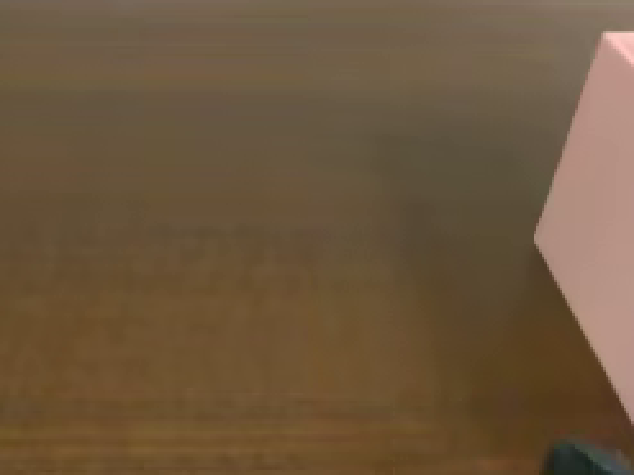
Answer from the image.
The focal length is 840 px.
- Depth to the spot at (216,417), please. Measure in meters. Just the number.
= 0.303
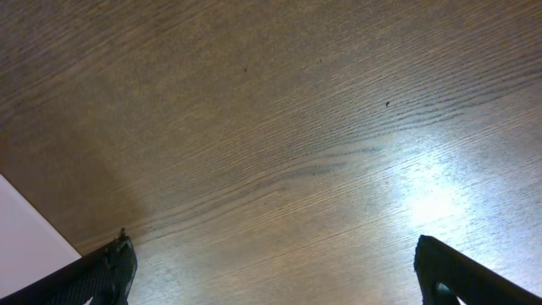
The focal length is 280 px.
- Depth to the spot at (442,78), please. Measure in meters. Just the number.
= 0.233
